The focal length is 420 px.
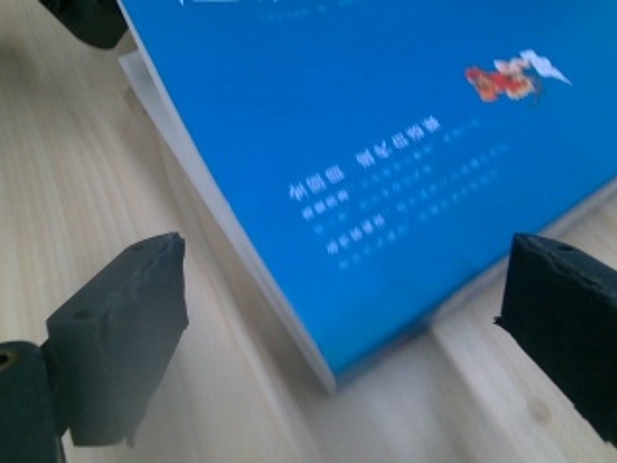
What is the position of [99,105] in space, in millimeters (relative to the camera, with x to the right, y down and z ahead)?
(-100, -60, 198)

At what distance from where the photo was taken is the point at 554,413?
119 mm

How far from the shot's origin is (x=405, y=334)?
114 mm

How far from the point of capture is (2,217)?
0.16 meters

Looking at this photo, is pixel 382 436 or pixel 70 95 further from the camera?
pixel 70 95

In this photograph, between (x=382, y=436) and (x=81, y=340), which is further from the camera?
(x=382, y=436)

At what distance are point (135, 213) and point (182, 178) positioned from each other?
0.075 ft

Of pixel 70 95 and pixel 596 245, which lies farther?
pixel 70 95

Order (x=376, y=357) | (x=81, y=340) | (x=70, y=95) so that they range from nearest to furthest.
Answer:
(x=81, y=340)
(x=376, y=357)
(x=70, y=95)

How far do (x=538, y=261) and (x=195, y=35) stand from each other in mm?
126

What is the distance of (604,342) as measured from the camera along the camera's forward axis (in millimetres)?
66

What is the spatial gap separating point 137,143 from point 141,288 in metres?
0.13

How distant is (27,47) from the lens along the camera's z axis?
22.5 cm

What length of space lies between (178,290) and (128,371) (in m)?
0.02

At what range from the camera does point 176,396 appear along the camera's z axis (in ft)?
0.41

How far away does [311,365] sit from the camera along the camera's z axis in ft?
0.41

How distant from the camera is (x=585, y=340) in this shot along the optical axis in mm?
70

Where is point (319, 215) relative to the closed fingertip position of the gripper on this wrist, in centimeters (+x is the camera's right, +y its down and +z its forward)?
(-0.5, -1.1, 0.5)

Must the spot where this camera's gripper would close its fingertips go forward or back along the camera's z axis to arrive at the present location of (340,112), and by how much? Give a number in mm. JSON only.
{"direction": "forward", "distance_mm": 23}

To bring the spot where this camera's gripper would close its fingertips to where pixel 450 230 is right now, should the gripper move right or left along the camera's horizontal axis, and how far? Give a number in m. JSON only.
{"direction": "right", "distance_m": 0.032}

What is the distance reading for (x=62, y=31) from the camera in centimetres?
23.1

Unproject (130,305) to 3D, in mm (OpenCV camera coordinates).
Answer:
(-29, 12, 69)

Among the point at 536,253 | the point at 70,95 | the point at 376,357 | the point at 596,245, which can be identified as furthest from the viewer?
the point at 70,95

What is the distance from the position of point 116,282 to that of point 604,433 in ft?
0.27

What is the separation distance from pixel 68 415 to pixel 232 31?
0.13m

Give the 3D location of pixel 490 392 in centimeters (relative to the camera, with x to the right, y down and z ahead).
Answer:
(5.3, 4.7, 12.3)

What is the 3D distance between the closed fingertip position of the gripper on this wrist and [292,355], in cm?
3.9
